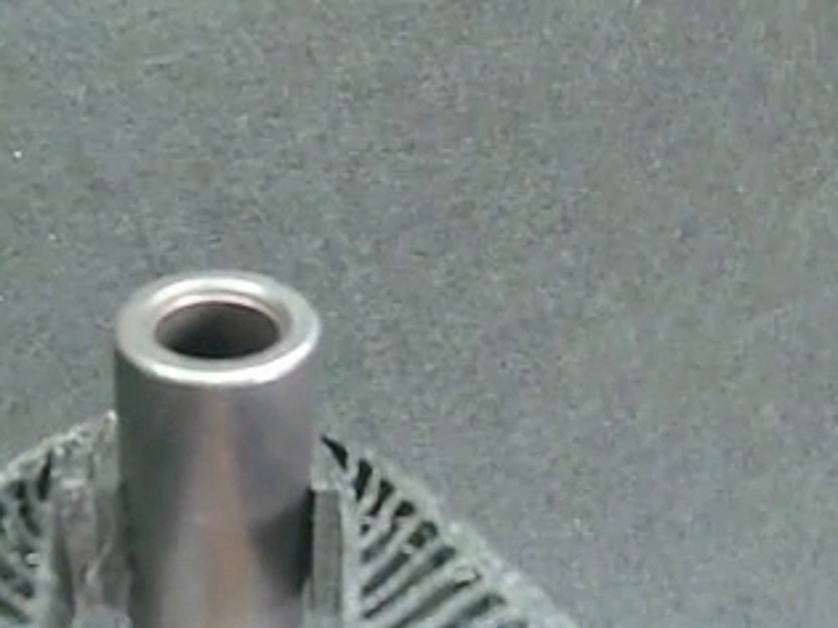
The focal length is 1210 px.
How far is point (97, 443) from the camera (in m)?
0.12
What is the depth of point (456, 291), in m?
0.20
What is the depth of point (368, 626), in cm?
9.9
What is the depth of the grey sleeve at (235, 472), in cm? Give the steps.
Actual size ≈ 1.8 cm
Edge pixels: (121, 472), (309, 472)
Size in the image = 309 − 121 = 188 px
Depth = focal length × actual size ÷ size in the image = 1210 × 1.8 ÷ 188 = 11.6 cm
